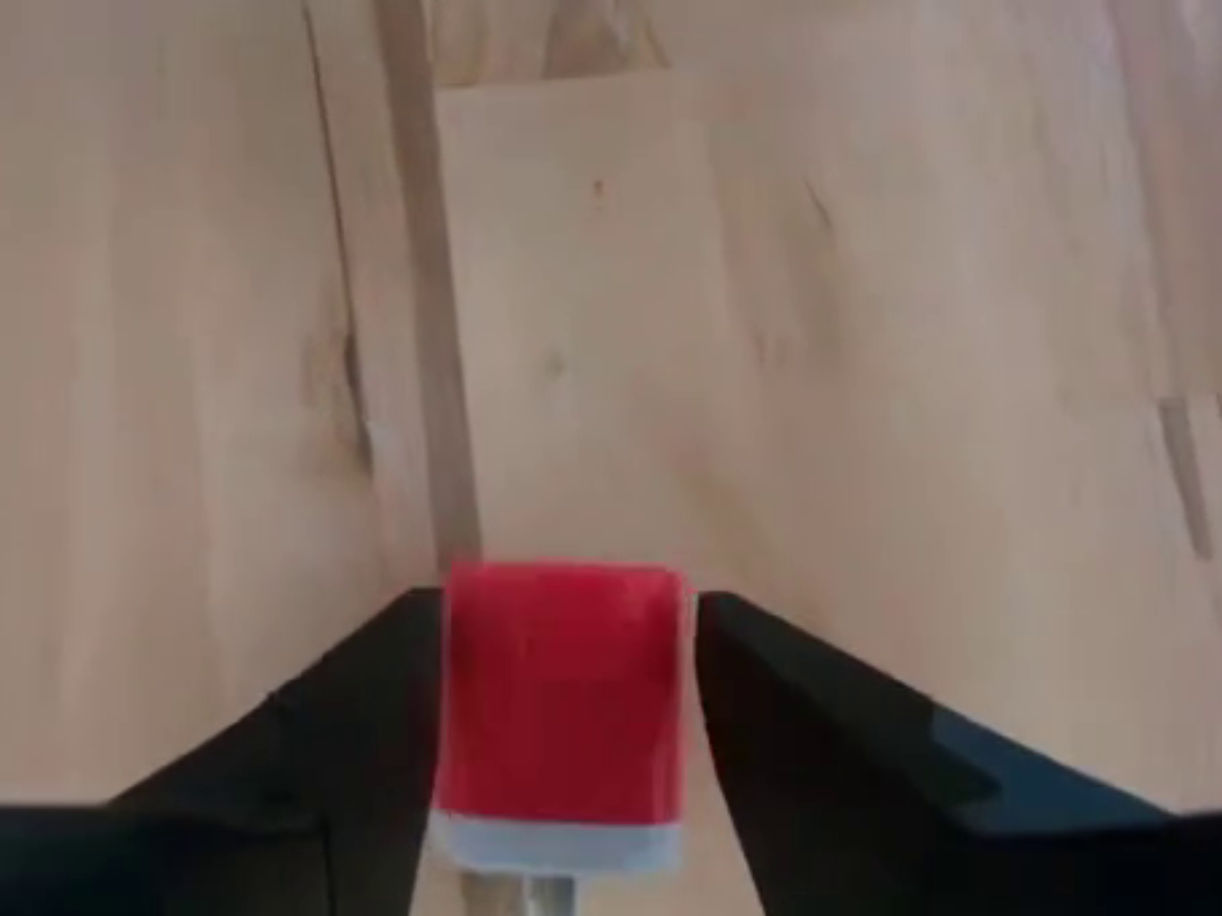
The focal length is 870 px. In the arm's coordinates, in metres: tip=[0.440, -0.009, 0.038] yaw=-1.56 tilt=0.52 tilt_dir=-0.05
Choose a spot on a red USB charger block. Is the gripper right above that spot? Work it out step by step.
Red USB charger block: at (557, 715)
Where the gripper would land: (581, 635)
Offset right in the image ≈ -0.003 m
Offset up in the image ≈ -0.010 m
Image right, in the arm's axes = (cos(yaw), sin(yaw)) = (cos(-1.56), sin(-1.56)) = (0.011, -1.000)
Image up, in the arm's axes = (-sin(yaw), cos(yaw)) = (1.000, 0.011)
Move = offset right * image right + offset up * image up = -0.003 * (0.011, -1.000) + (-0.010) * (1.000, 0.011) = (-0.010, 0.003) m
Target = tip + move = (0.440, -0.009) + (-0.010, 0.003) = (0.430, -0.006) m
Length of the move = sqrt((-0.010)^2 + 0.003^2) = 0.010 m
Lined up (within 0.02 m)? 0.010 < 0.02, so yes
